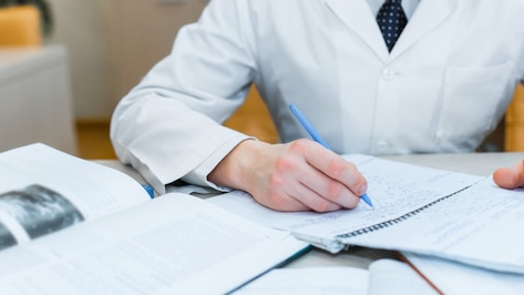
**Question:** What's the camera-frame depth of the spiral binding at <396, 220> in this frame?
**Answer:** Somewhere near 35 inches.

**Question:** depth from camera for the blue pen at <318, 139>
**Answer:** Roughly 37 inches.

